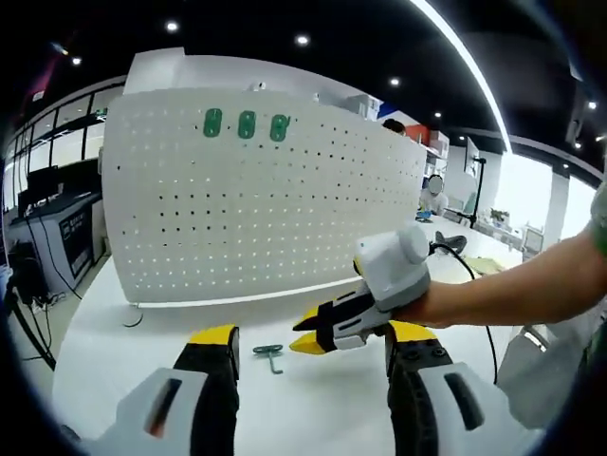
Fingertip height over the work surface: 6.7 in
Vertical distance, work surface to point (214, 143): 11.2 in
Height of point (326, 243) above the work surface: 4.3 in
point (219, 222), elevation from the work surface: 6.4 in
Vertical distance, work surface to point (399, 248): 8.0 in
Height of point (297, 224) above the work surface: 6.0 in
